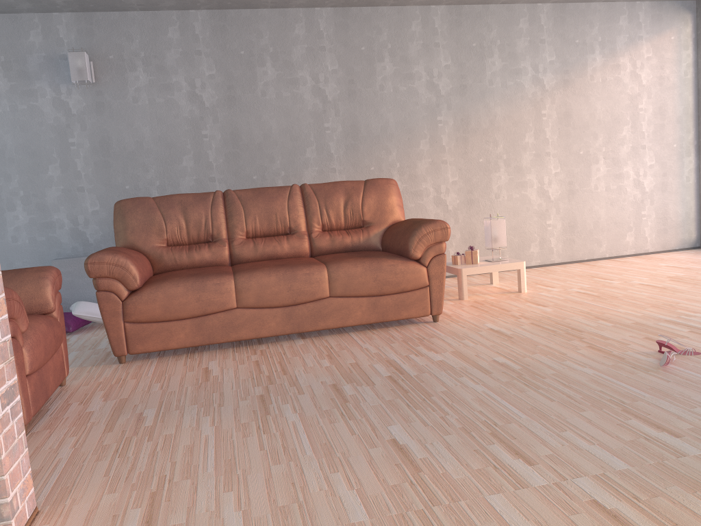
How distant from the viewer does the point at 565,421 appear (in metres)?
2.16

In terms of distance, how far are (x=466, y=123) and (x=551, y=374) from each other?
3447 millimetres

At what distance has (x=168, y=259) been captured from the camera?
13.3ft

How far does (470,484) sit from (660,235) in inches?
209

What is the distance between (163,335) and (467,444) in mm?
2095

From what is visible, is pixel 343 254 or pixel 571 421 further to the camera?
pixel 343 254

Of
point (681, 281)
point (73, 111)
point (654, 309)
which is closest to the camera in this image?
point (654, 309)

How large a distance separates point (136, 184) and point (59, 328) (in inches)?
90.2

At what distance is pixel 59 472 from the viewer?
2.08 metres

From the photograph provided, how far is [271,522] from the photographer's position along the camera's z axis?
165 cm

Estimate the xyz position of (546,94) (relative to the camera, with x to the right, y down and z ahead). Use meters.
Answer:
(1.86, -1.60, 5.76)

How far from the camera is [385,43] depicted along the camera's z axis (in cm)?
538

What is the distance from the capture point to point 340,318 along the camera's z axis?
147 inches

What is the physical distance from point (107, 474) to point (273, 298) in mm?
1692

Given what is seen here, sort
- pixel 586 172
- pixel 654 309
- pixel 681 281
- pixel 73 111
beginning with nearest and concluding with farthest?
pixel 654 309, pixel 681 281, pixel 73 111, pixel 586 172

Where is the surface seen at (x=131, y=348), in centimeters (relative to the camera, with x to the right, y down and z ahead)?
(-125, 49, 348)

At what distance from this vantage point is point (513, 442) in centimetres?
202

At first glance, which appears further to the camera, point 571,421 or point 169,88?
point 169,88

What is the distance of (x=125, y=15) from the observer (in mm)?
4910

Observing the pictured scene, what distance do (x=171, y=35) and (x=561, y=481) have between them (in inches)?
181

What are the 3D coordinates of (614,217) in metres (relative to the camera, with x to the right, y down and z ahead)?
(2.63, -0.45, 6.04)

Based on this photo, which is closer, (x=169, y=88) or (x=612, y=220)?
(x=169, y=88)

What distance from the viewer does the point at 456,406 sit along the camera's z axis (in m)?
2.39
